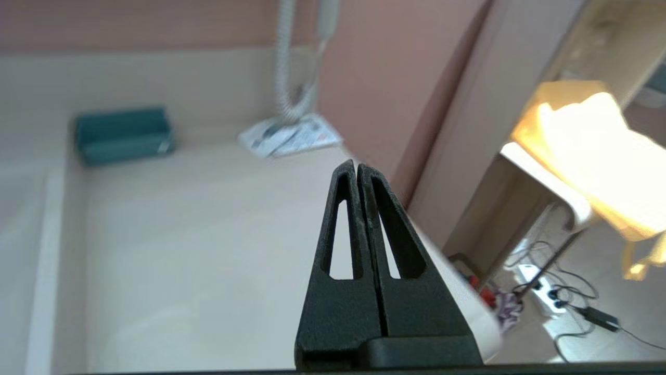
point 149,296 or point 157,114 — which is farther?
point 157,114

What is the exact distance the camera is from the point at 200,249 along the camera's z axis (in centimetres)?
38.7

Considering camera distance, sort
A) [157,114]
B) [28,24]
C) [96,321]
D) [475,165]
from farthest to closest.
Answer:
1. [475,165]
2. [157,114]
3. [28,24]
4. [96,321]

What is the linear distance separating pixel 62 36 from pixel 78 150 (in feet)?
0.452

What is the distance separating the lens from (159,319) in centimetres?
32.4

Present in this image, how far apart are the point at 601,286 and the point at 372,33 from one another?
1.623 metres

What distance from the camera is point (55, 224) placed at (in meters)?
0.314

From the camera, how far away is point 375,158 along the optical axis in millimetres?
825

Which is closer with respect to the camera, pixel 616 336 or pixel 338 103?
pixel 338 103

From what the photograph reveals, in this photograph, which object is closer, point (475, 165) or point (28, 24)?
point (28, 24)

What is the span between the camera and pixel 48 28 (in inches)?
15.57

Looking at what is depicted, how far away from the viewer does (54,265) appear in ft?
0.935

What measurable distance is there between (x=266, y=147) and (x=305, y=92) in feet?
0.394

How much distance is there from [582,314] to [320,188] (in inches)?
56.93

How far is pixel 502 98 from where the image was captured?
74.7 cm

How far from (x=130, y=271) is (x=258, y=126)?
298 mm

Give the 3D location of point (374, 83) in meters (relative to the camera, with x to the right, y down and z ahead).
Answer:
(0.079, -0.213, 0.680)

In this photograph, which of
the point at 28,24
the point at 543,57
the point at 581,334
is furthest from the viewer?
the point at 581,334

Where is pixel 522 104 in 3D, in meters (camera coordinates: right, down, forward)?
(0.402, -0.182, 0.717)

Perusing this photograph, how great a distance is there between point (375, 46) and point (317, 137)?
21.3 cm

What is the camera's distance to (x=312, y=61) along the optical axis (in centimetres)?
56.1

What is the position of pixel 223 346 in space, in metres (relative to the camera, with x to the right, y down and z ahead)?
(-0.105, 0.148, 0.315)

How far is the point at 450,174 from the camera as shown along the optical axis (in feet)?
2.980
